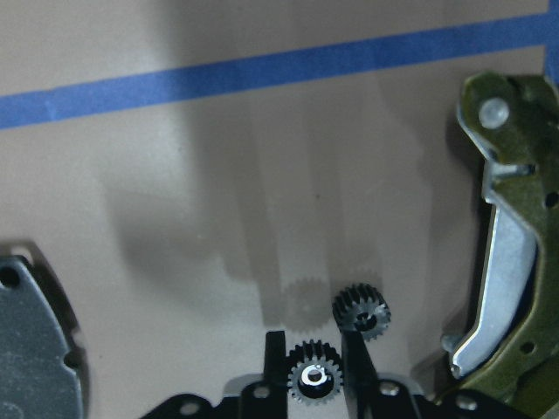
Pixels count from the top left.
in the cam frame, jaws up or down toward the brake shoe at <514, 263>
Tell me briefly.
Up, in its own frame.
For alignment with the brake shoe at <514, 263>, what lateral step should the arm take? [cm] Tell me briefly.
It's 7.7 centimetres to the right.
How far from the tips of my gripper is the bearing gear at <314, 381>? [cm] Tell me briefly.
roughly 1.1 centimetres
